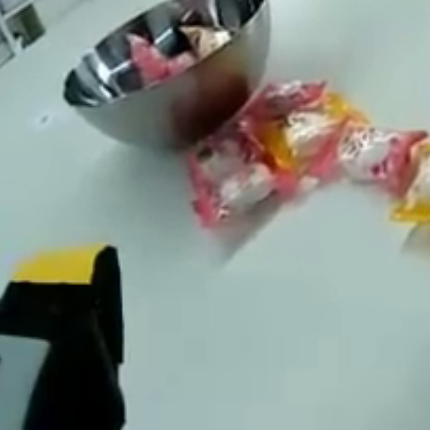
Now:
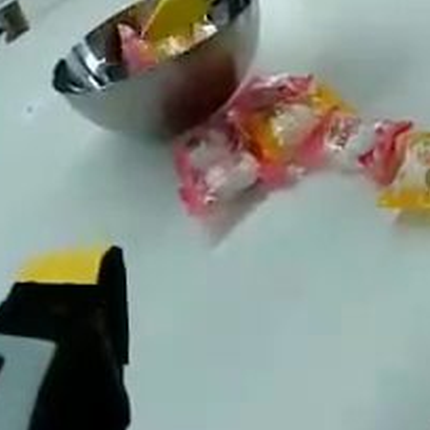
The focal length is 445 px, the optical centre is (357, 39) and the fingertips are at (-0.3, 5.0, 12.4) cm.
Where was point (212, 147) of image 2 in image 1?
[225, 157]
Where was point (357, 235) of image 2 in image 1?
[370, 249]
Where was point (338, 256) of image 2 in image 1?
[351, 271]
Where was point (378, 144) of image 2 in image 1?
[392, 154]
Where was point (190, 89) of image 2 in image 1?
[202, 98]
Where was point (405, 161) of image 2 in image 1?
[420, 172]
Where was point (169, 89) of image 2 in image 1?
[181, 99]
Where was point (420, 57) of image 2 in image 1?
out of view
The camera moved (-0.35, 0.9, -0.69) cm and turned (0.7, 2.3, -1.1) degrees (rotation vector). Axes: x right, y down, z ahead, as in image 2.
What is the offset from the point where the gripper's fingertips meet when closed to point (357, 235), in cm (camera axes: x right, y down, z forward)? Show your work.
In image 1: (370, 249)
Lens distortion: too large to triangulate
Depth by eye ≈ 22.8 cm
Right of the camera ≈ 0.0 cm
Down from the camera ≈ 10.8 cm
From the fingertips = (right, down, depth) - fingertips = (0.0, 10.8, 22.8) - (-0.3, 5.0, 12.4) = (0.3, 5.8, 10.4) cm
Would the fingertips close on that exact spot? no
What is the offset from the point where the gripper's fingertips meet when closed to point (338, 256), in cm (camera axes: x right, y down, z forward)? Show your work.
In image 1: (351, 271)
Lens distortion: too large to triangulate
Depth by eye ≈ 21.7 cm
Right of the camera ≈ -1.0 cm
Down from the camera ≈ 11.6 cm
From the fingertips = (right, down, depth) - fingertips = (-1.0, 11.6, 21.7) - (-0.3, 5.0, 12.4) = (-0.7, 6.6, 9.3) cm
Would the fingertips close on that exact spot? no
